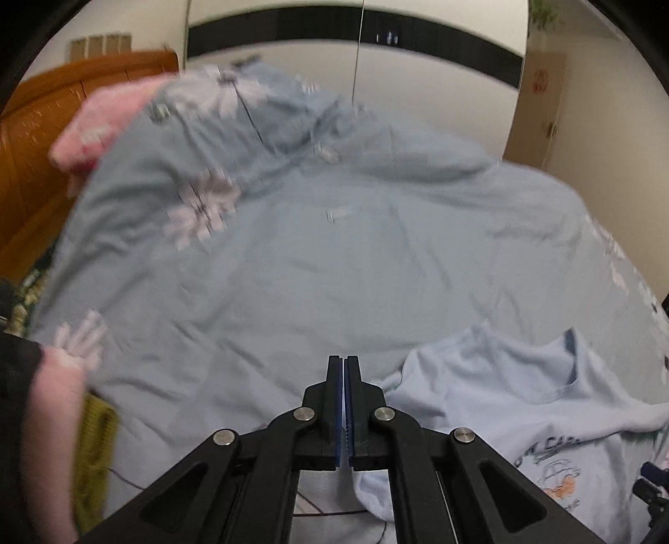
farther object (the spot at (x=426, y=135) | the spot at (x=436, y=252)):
the spot at (x=426, y=135)
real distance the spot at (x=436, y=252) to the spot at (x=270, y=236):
9.5 in
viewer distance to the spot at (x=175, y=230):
12.6 in
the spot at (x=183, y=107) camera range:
11.3 in
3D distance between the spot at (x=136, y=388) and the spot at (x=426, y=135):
28.3 in
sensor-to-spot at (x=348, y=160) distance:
20.2 in
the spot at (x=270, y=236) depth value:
13.8 in
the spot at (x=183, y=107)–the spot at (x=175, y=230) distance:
8.6 in
